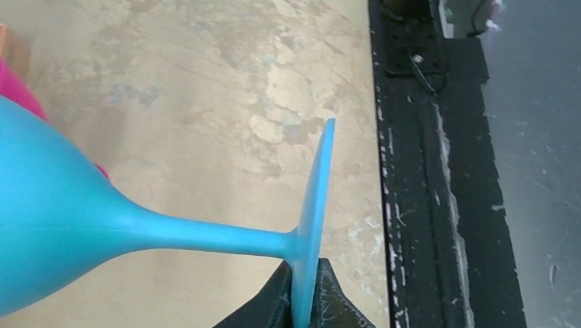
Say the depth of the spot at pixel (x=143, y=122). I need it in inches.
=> 19.2 in
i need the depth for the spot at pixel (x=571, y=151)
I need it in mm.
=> 418 mm
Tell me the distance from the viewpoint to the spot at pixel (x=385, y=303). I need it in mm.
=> 374 mm
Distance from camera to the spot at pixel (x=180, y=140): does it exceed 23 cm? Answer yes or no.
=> yes
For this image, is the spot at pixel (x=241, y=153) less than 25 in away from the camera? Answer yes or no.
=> yes
